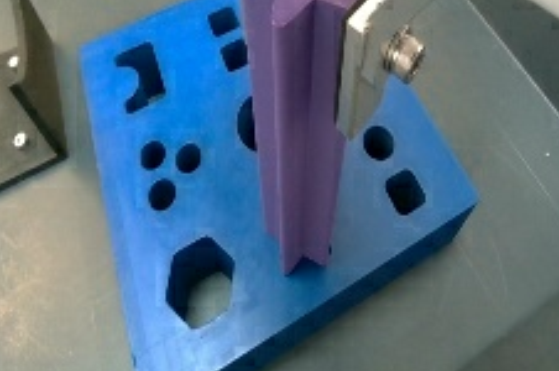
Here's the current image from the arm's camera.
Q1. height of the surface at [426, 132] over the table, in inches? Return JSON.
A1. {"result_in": 2}

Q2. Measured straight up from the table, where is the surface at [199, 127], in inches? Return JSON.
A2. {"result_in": 2}

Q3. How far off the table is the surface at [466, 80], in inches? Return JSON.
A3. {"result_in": 0}

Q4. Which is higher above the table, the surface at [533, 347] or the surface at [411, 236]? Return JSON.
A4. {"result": "surface at [411, 236]"}

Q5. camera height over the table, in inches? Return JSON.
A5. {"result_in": 11}

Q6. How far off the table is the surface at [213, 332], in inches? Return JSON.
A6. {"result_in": 2}

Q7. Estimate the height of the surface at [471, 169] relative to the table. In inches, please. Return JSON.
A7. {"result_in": 0}

